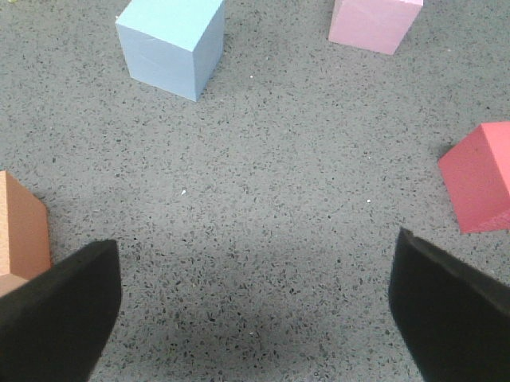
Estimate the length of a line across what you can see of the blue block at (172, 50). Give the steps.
True size: about 8.3 cm
Edges: (123, 50), (222, 50)
Size in the image = 222 - 123 = 99 px
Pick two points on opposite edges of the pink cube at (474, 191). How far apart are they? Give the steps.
True size: about 7.4 cm
Edges: (474, 130), (474, 231)
Size in the image = 231 - 130 = 101 px
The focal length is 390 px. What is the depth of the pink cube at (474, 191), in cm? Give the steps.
Depth = focal length * true size / size in the image = 390 * 7.4 / 101 = 28.6 cm
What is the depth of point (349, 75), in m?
0.35
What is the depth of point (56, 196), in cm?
28.2
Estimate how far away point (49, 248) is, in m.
0.27
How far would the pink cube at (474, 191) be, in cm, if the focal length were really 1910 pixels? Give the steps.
Depth = focal length * true size / size in the image = 1910 * 7.4 / 101 = 139.9 cm
